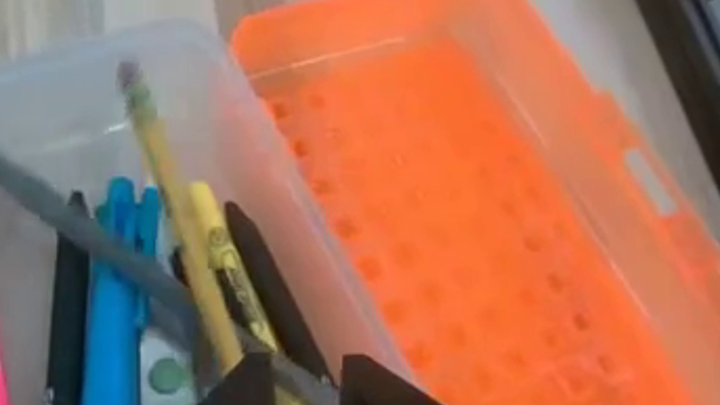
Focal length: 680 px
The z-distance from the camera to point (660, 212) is 276 mm.
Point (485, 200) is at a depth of 277 mm.
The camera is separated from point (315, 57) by 262 mm.
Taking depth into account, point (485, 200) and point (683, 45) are 156 mm apart.
